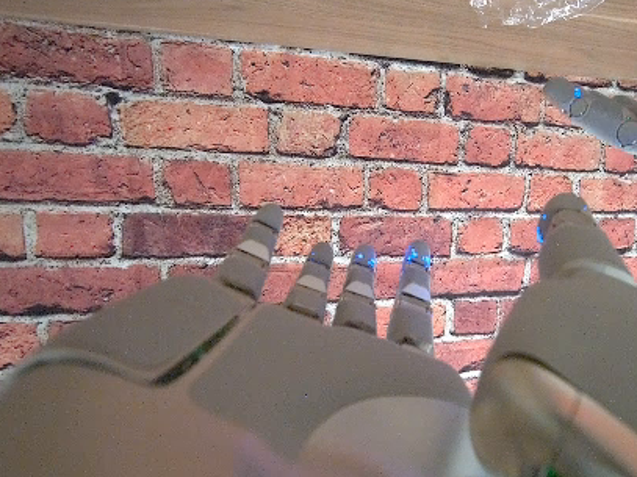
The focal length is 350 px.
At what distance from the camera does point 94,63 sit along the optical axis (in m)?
0.502

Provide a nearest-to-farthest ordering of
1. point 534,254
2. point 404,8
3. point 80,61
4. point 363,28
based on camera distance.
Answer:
point 404,8
point 363,28
point 80,61
point 534,254

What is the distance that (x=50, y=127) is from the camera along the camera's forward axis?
1.677 ft

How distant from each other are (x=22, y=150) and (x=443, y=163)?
0.553 meters

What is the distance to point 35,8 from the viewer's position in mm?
453

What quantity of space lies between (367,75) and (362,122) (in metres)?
0.062

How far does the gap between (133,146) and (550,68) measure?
61.1 centimetres

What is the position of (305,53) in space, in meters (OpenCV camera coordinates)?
(-0.012, -0.239, 0.504)

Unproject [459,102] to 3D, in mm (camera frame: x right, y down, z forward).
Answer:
(223, -199, 519)

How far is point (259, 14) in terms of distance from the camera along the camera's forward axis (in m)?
0.417

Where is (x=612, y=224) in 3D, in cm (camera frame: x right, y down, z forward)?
(55.0, -2.6, 55.5)

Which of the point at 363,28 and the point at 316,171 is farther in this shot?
the point at 316,171

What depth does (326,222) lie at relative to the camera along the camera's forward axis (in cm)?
53.4

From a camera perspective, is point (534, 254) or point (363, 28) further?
point (534, 254)

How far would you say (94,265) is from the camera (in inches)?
20.99

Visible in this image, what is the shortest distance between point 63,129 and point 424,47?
47.2 cm

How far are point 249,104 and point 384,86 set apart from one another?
193mm

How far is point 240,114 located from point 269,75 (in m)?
0.065

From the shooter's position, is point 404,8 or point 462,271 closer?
point 404,8

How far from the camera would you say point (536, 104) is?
1.715 ft

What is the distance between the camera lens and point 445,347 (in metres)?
0.572

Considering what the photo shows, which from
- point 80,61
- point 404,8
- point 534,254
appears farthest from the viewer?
point 534,254

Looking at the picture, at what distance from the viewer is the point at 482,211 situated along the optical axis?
0.543m
